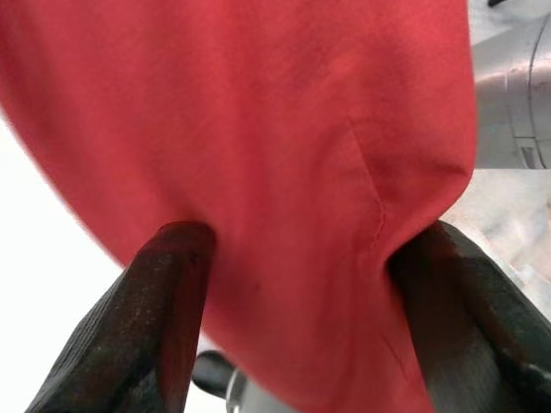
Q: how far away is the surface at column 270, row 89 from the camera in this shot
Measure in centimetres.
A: About 7.7 centimetres.
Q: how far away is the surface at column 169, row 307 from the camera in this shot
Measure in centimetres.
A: About 6.4 centimetres.
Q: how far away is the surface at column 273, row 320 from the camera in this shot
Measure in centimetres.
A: About 10.4 centimetres.
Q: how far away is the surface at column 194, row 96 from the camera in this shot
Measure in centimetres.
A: About 8.0 centimetres.
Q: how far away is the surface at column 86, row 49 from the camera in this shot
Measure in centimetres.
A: About 8.1 centimetres.
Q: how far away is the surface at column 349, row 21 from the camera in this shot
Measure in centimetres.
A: About 6.7 centimetres.
